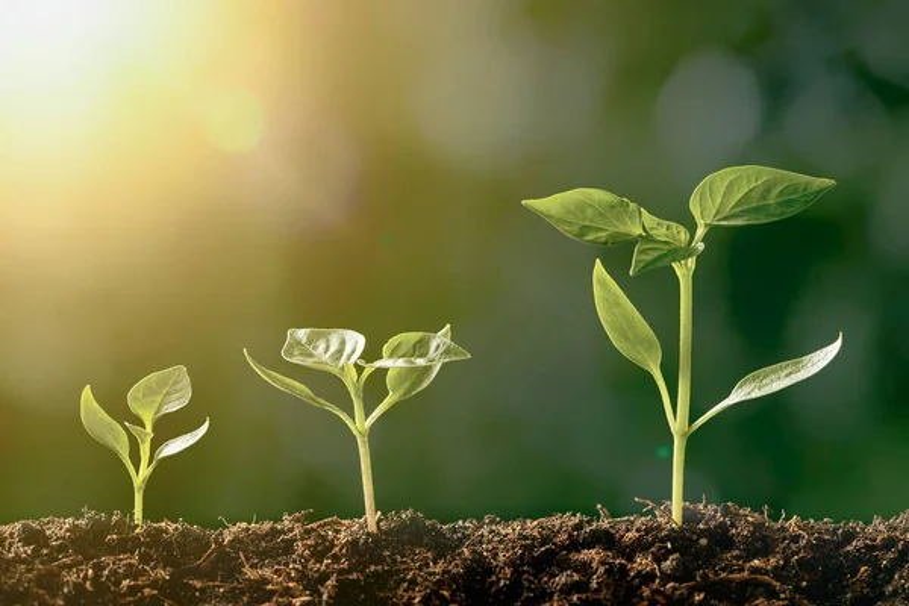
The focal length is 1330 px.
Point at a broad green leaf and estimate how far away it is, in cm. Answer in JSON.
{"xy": [773, 379], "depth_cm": 34.8}
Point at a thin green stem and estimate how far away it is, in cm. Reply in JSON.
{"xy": [682, 381], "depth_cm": 34.7}
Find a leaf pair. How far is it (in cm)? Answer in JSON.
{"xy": [705, 209], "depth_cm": 34.4}
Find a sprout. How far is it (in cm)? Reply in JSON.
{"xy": [682, 258], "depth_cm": 33.7}
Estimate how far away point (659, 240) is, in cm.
33.9
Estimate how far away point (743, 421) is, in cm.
46.0
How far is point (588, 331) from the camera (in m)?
0.46
